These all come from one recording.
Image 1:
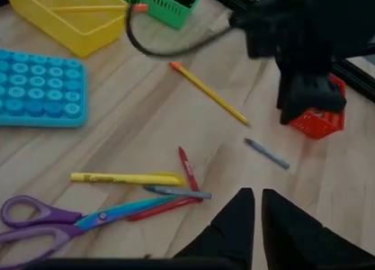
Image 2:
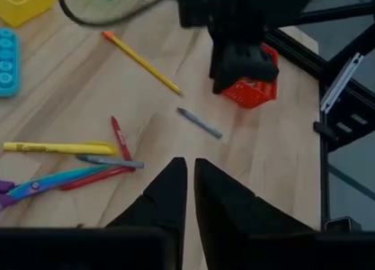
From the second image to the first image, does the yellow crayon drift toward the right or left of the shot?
right
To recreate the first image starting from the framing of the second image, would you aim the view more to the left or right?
left
